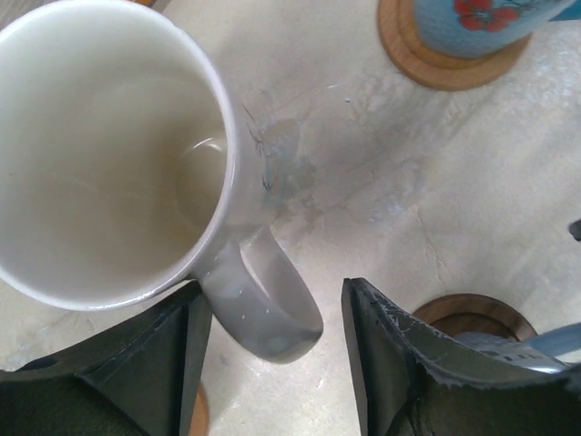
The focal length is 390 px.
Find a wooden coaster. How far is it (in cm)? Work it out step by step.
Pixel: (458, 313)
Edges: (415, 311), (525, 319)
Apparent size = √((525 − 415)² + (319 − 311)²) = 110 px
Physical size ≈ 6.2 cm
Distance = focal length × physical size / apparent size = 390 × 6.2 / 110 = 22.0 cm
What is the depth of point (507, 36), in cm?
17.1
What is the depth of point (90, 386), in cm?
6.2
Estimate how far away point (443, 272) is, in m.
0.234
